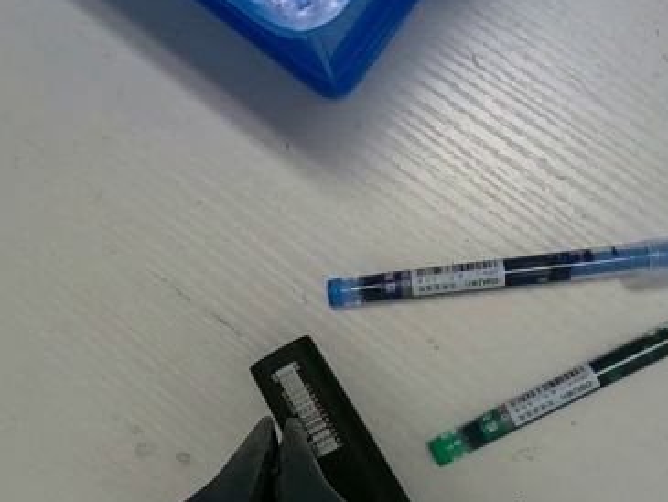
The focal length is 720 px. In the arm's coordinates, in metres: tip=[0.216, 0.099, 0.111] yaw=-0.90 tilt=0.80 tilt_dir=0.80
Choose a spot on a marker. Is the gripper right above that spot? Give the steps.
Marker: at (343, 440)
Going straight down, the gripper lands at: (326, 380)
Error right in the picture ~ 0.006 m
Error up in the picture ~ -0.020 m
Picture right, in the arm's axes = (cos(yaw), sin(yaw)) = (cos(-0.90), sin(-0.90)) = (0.622, -0.783)
Picture up, in the arm's axes = (-sin(yaw), cos(yaw)) = (0.783, 0.622)
Move = error right * picture right + error up * picture up = 0.006 * (0.622, -0.783) + (-0.020) * (0.783, 0.622) = (-0.012, -0.017) m
Target = tip + move = (0.216, 0.099) + (-0.012, -0.017) = (0.204, 0.082) m
Distance to move = sqrt((-0.012)**2 + (-0.017)**2) = 0.021 m
Lined up (within 0.02 m)? 0.021 >= 0.02, so no
